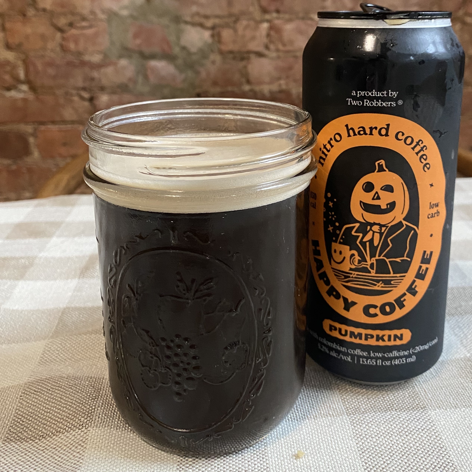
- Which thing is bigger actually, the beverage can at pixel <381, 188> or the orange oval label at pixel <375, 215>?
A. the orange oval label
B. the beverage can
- B.
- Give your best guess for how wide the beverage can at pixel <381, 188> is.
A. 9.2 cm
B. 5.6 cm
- B.
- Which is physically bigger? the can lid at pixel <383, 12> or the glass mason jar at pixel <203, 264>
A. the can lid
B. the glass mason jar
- B.
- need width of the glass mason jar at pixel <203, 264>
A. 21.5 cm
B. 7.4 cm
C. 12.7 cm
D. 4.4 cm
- B.
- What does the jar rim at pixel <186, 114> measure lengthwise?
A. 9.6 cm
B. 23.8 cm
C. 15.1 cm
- A.
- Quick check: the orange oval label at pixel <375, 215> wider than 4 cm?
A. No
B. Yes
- B.
